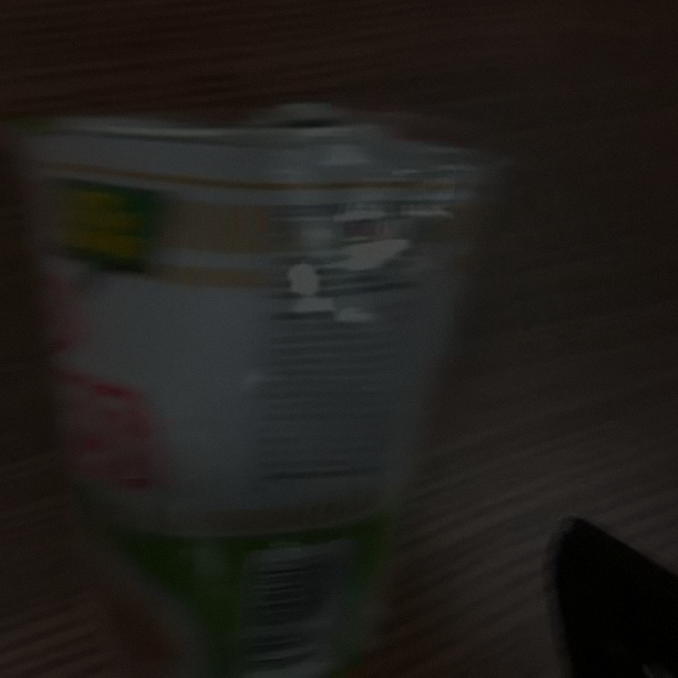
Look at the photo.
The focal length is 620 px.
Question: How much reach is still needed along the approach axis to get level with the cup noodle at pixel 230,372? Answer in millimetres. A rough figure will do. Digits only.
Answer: 10

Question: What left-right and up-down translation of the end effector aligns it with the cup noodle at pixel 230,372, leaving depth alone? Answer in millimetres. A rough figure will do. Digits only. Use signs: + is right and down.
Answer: -5, -26

